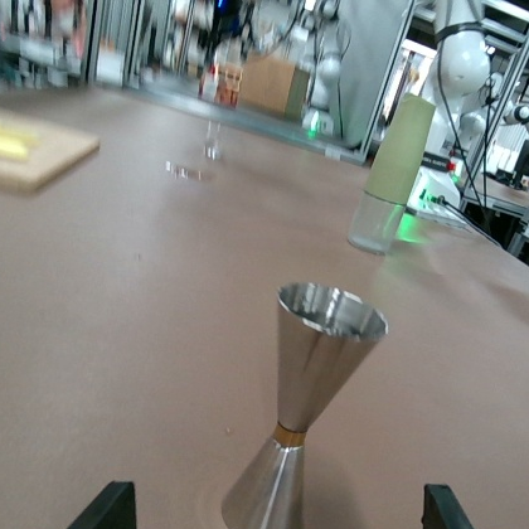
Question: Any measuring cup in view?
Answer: Yes.

